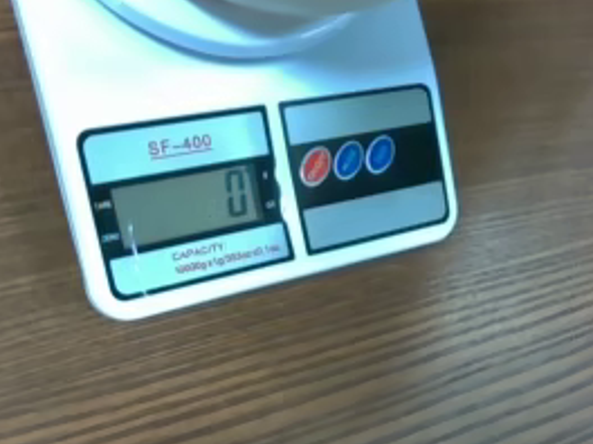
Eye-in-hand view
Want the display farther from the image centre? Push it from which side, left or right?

right

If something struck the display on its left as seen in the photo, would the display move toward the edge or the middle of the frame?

the middle

